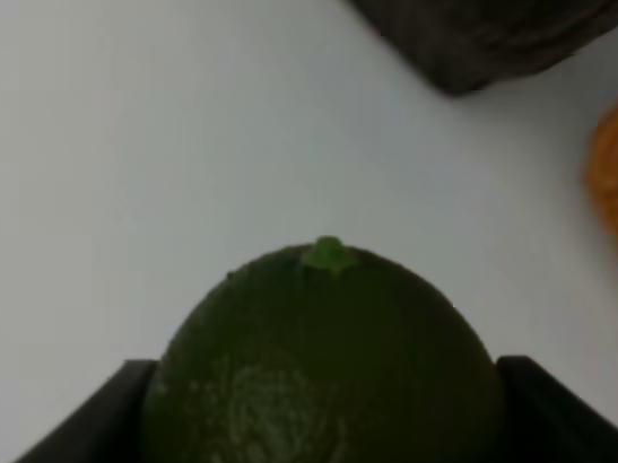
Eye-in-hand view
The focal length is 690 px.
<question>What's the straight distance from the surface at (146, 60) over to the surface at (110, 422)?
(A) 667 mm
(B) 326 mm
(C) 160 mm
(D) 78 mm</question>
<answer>(B)</answer>
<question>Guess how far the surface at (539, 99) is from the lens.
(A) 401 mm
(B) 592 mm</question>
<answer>(A)</answer>
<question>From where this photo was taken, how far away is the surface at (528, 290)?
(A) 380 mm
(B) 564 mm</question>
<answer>(A)</answer>
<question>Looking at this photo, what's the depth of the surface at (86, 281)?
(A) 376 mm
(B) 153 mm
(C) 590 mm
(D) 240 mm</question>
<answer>(A)</answer>
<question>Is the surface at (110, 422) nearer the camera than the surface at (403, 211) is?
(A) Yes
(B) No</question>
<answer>(A)</answer>
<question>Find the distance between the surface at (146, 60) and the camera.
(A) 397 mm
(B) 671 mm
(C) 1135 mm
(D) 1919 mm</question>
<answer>(A)</answer>
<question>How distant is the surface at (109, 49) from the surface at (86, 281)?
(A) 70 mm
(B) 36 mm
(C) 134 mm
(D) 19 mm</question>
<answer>(C)</answer>
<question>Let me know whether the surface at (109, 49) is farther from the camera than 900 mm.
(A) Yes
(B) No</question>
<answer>(B)</answer>
